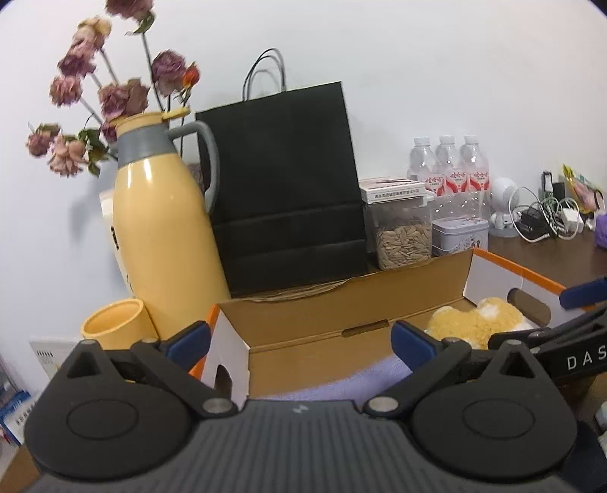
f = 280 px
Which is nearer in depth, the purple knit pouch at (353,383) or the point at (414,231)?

purple knit pouch at (353,383)

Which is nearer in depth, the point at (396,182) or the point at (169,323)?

point at (169,323)

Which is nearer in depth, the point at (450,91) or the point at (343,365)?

point at (343,365)

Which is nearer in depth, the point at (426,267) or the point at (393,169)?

point at (426,267)

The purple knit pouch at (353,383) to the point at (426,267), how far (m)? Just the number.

0.168

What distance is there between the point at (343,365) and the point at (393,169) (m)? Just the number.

0.427

